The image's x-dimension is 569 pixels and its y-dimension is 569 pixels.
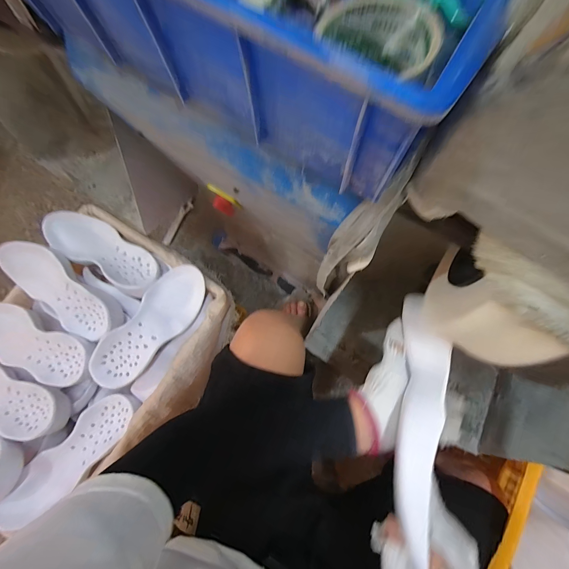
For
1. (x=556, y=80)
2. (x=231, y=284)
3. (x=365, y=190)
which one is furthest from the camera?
(x=231, y=284)

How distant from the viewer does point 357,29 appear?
216 mm

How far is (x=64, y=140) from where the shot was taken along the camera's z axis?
77.9 centimetres

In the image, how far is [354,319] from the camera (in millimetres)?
636

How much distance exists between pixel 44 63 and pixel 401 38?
2.754 feet

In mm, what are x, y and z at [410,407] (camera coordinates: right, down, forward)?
(133, 130, 292)

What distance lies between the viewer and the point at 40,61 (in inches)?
24.68

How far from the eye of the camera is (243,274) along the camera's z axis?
108.1cm

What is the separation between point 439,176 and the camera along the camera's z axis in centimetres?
18.7

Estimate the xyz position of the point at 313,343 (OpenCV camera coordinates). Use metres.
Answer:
(0.064, 0.130, 0.611)

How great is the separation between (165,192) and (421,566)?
74.2cm

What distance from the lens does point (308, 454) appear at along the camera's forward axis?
0.367 meters

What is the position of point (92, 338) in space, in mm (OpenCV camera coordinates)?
(-455, 128, 655)

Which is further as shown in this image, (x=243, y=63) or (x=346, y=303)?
(x=346, y=303)

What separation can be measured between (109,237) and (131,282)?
14.2cm

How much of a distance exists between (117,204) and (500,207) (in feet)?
2.768

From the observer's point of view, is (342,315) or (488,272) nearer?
(488,272)

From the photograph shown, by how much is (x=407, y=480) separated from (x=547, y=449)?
0.341 m

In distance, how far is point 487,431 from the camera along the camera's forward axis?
0.554 metres

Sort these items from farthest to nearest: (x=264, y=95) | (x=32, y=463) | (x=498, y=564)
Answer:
(x=32, y=463)
(x=498, y=564)
(x=264, y=95)

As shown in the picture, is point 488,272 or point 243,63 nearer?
point 243,63

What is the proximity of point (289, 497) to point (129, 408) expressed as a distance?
18.62 inches

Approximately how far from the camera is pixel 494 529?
46.1 cm
